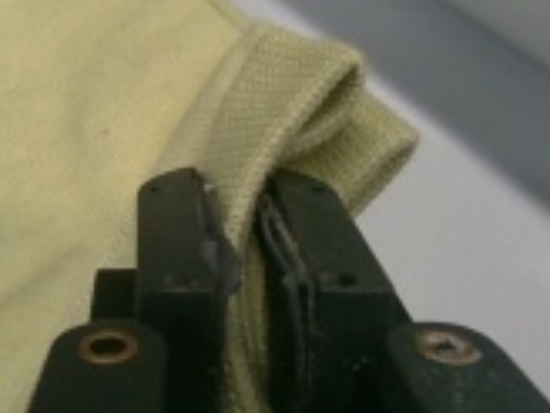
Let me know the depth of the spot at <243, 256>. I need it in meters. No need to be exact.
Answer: I'd say 0.09 meters.
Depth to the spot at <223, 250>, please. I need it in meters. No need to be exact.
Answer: Looks like 0.09 meters.
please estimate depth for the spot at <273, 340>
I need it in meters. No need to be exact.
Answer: Depth: 0.09 meters.
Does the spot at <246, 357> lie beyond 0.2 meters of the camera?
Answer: No.
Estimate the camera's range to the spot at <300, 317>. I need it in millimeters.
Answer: Around 78 millimeters.
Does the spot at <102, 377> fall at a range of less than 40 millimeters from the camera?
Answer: No.
